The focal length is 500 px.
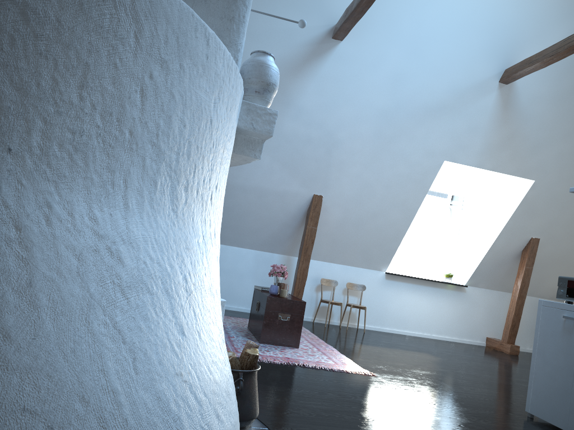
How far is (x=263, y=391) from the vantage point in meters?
3.37

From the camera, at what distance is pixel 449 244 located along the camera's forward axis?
24.3 metres

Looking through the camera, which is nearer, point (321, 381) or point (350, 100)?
point (321, 381)

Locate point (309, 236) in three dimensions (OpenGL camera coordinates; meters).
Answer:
(0.32, -0.31, -7.10)

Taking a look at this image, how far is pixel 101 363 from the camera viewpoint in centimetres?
99

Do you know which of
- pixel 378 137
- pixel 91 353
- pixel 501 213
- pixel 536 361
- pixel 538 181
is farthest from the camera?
pixel 501 213

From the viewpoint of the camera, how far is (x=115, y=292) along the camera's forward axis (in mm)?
1118

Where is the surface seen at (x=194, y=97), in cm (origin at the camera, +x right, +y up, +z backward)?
(-28, 36, -153)

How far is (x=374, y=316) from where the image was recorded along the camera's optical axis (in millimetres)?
7983

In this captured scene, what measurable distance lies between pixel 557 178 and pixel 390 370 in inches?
165

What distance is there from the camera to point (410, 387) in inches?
167

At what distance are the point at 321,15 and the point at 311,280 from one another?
13.0 ft

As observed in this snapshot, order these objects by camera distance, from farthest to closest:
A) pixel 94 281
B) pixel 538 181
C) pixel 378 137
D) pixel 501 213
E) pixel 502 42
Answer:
pixel 501 213
pixel 538 181
pixel 378 137
pixel 502 42
pixel 94 281

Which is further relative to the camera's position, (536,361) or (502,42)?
(502,42)

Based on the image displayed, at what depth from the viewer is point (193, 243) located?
1.55 metres

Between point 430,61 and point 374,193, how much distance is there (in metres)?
1.96

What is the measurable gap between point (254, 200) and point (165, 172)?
5635 millimetres

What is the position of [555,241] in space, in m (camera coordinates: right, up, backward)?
(4.24, -0.41, -7.85)

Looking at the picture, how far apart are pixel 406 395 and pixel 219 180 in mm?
2850

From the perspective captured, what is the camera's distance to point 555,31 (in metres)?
5.83

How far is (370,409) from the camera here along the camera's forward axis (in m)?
3.37

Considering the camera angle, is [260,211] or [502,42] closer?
[502,42]

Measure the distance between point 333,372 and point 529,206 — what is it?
4.69 meters
